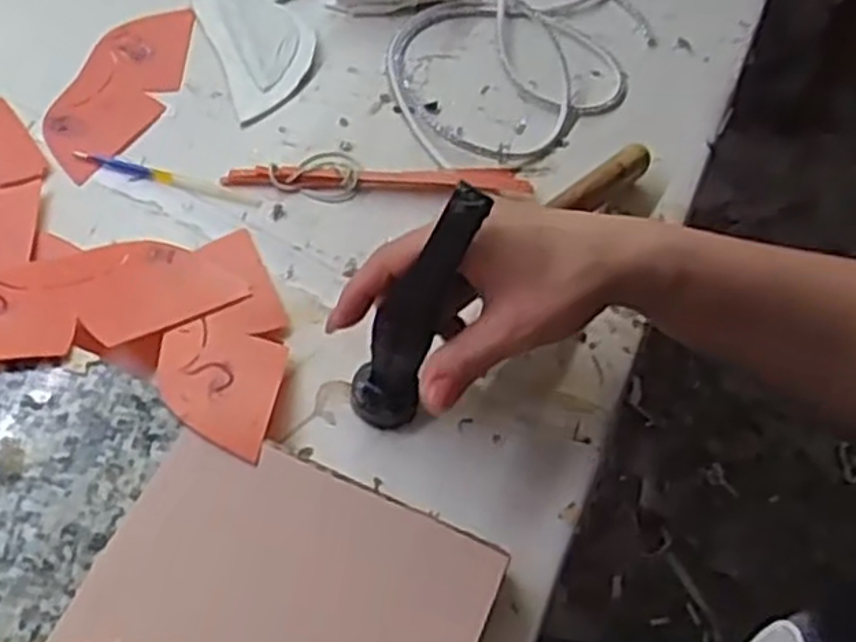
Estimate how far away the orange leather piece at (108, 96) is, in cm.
62.5
